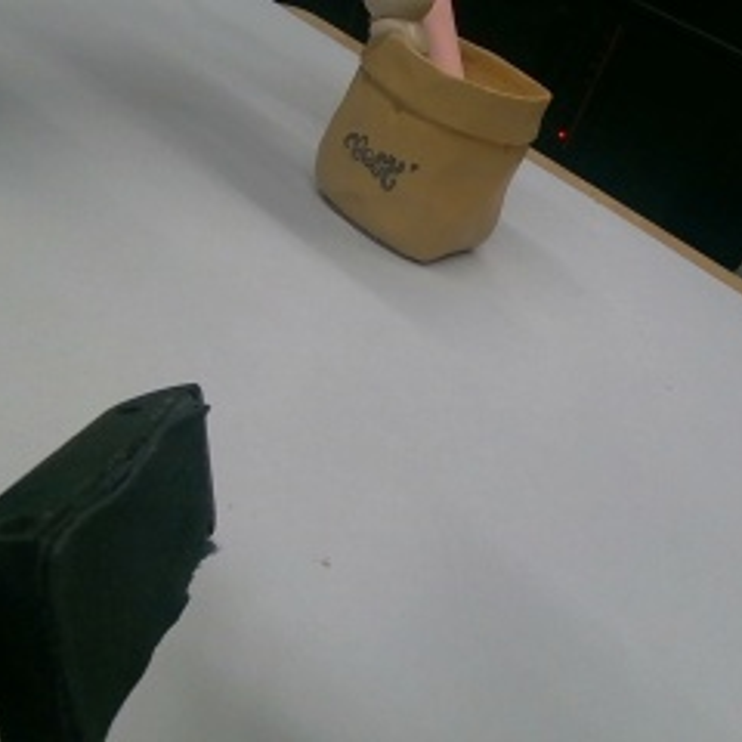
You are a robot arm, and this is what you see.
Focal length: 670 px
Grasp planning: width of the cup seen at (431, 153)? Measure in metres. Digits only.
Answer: 0.08
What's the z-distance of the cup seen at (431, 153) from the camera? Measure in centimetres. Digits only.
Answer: 26
